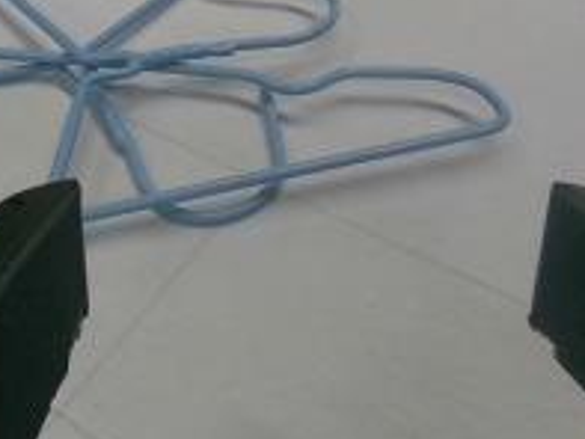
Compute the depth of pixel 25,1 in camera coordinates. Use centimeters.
24.8
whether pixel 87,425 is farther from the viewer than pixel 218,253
No.
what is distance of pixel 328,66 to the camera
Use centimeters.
24.6
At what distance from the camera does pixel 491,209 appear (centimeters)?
20.3
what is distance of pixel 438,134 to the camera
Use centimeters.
21.9
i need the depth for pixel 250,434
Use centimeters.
15.9
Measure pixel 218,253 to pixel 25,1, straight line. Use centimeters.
14.1
